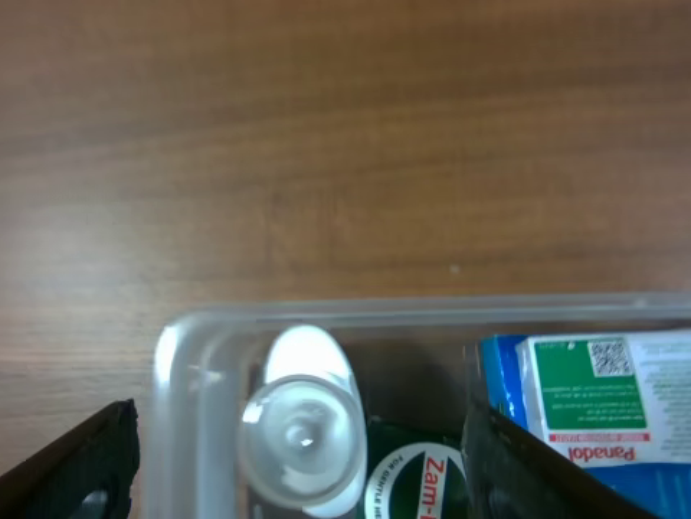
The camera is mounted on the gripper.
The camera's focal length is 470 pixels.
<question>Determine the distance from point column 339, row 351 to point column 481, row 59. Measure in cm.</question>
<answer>I'd say 21.6 cm.</answer>
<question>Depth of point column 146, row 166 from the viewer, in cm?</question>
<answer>Looks like 27.5 cm.</answer>
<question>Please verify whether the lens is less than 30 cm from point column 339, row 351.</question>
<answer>yes</answer>
